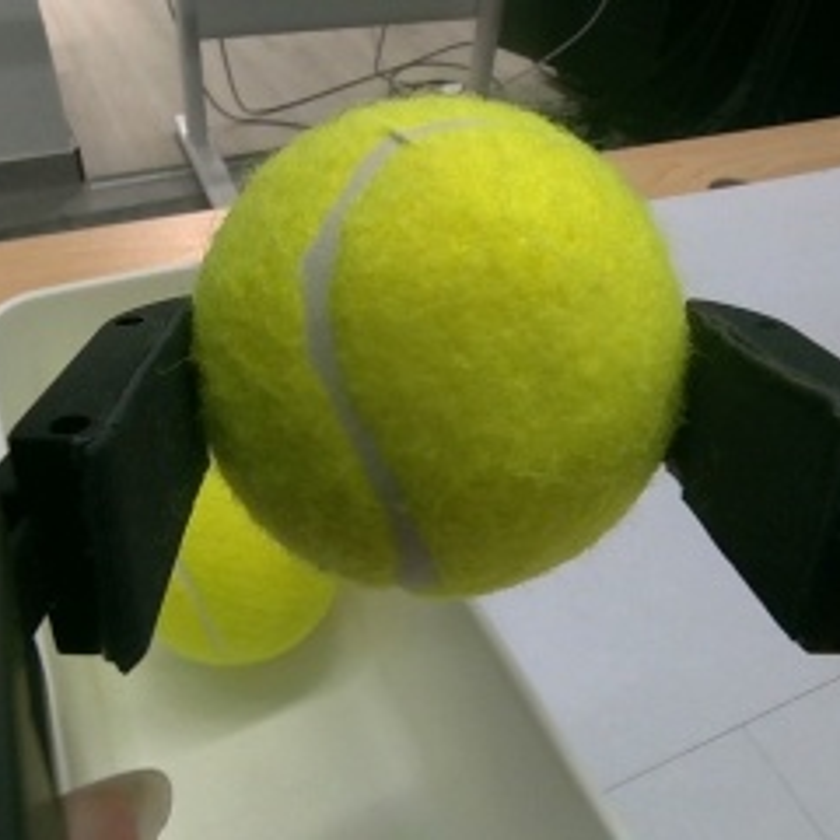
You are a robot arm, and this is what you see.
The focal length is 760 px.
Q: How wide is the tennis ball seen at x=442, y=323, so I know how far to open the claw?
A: approx. 5 cm
